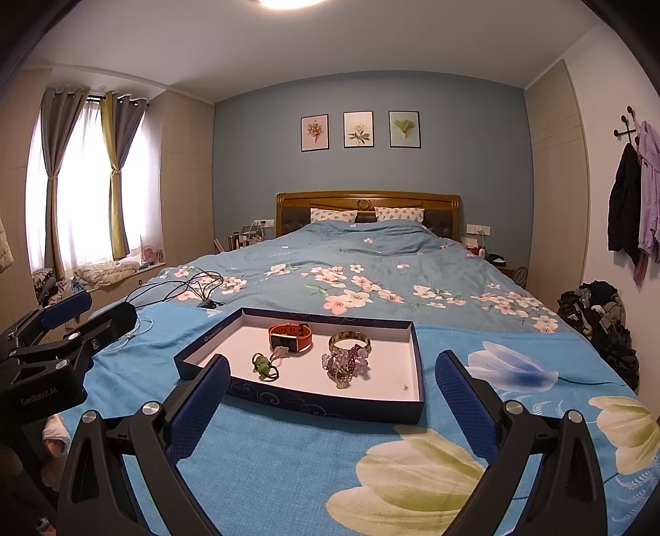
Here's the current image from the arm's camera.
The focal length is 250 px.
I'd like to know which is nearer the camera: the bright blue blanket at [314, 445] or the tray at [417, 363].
The bright blue blanket.

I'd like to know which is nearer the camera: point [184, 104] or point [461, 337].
Point [461, 337].

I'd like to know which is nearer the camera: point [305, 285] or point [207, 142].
Point [305, 285].

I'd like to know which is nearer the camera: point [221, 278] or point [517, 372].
Point [517, 372].

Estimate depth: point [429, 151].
201.8 cm.

